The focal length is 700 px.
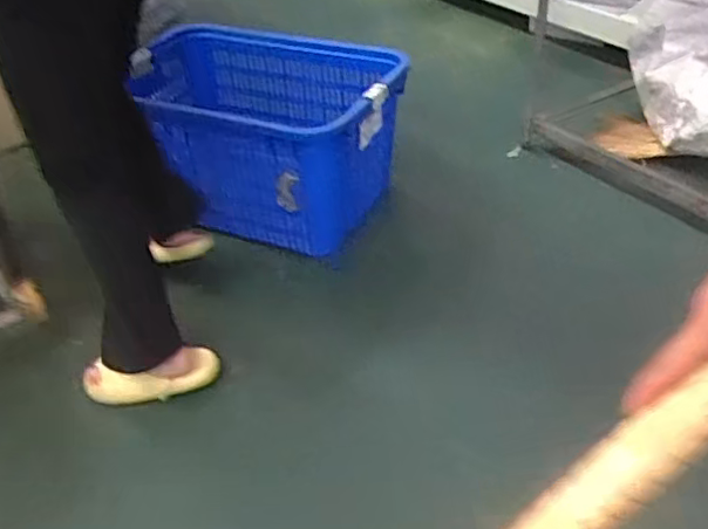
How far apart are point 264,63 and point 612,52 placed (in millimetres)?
1199

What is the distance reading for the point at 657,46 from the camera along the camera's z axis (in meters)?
1.840

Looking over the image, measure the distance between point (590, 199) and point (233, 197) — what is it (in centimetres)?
87.6

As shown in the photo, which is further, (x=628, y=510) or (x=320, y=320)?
(x=320, y=320)

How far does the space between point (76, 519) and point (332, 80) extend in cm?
106.6

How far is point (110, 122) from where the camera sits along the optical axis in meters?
1.378

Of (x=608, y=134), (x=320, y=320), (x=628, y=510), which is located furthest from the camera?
(x=608, y=134)

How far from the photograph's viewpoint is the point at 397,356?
149.3cm

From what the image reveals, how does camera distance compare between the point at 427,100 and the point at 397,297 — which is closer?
the point at 397,297

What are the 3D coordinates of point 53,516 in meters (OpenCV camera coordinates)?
(-0.489, 0.411, 1.130)

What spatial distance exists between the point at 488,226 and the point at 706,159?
0.581m

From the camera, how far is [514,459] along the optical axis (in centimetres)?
133.3

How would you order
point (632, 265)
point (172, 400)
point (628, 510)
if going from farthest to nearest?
point (632, 265)
point (172, 400)
point (628, 510)

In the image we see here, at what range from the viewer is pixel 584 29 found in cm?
221.7

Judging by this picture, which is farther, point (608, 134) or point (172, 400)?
point (608, 134)

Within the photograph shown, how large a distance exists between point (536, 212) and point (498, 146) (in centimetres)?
33.5

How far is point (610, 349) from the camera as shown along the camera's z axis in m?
1.539

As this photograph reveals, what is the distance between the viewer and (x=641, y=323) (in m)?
1.556

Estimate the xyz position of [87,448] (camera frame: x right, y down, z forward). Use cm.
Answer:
(-47.3, 32.8, 123.4)

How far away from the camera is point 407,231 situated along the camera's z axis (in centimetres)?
165.0

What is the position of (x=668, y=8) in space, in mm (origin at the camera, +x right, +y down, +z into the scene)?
(829, -675, 1832)

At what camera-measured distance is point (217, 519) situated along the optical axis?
1174mm

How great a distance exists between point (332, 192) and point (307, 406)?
0.476 meters
